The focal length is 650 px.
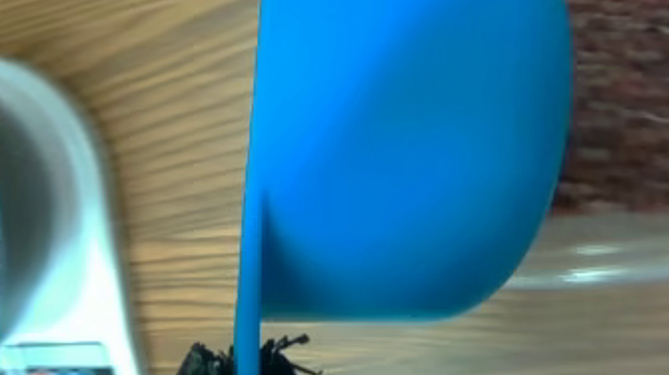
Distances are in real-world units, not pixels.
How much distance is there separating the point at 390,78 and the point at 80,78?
0.931 feet

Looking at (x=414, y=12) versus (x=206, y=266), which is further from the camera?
(x=206, y=266)

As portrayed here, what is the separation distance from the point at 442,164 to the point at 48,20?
0.305 m

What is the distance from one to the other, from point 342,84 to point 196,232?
0.834 ft

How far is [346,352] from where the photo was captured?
0.329m

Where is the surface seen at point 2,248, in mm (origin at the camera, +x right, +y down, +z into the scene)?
(-135, 25, 251)

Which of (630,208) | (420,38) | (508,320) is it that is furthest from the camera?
(508,320)

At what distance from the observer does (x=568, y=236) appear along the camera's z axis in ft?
0.942

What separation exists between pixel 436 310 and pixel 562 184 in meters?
0.174

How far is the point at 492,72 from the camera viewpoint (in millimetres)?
104

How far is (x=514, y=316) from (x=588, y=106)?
0.335ft

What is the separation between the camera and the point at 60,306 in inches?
13.27

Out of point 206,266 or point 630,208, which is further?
point 206,266

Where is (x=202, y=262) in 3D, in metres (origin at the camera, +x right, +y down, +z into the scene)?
(-0.070, 0.039, 0.338)

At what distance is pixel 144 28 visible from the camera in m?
0.325

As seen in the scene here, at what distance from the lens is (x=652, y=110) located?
25.0cm

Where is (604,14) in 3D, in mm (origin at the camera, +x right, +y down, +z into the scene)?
(99, -65, 250)

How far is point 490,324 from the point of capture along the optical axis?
311 millimetres

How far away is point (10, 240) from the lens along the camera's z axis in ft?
0.844

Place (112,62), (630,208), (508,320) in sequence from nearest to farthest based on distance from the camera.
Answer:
(630,208)
(508,320)
(112,62)

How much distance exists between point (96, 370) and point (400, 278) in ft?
0.942

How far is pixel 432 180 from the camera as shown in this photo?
0.101 metres

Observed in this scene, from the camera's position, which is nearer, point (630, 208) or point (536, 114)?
point (536, 114)
